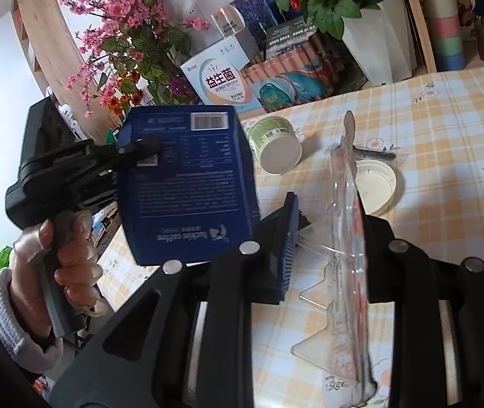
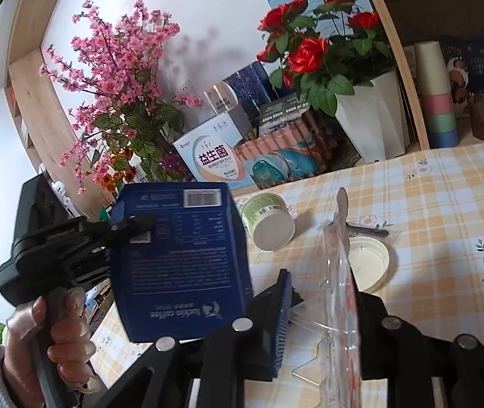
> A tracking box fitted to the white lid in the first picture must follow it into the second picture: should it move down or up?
down
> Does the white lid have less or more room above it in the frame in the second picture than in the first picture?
more
